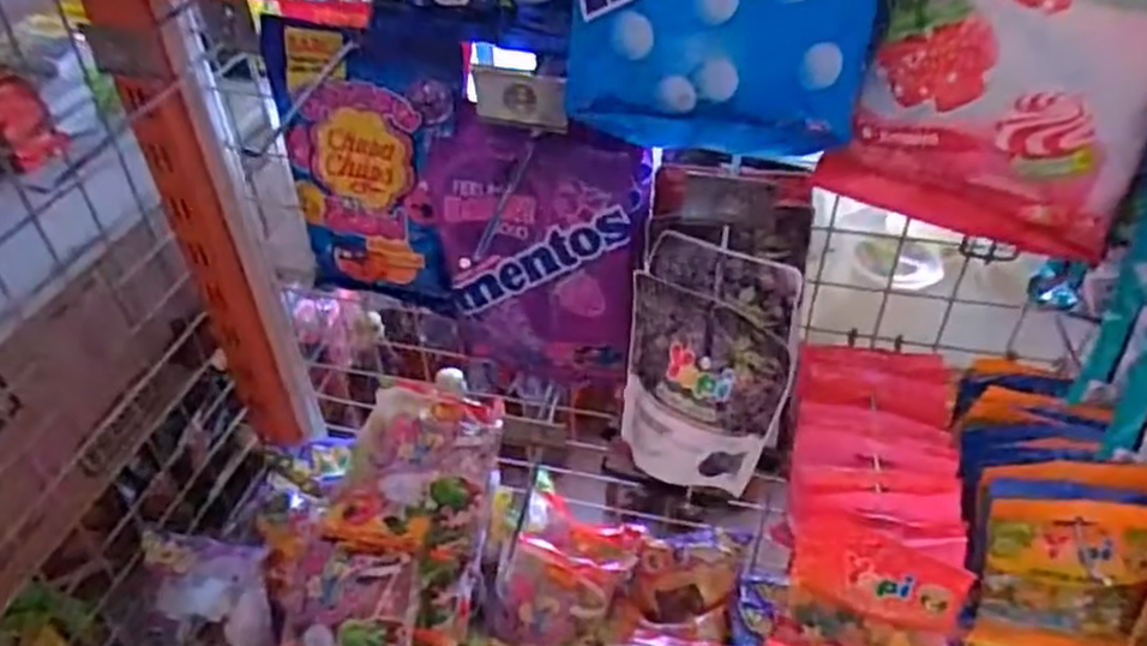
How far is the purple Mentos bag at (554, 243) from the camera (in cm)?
57.3
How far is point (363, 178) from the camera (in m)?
0.571
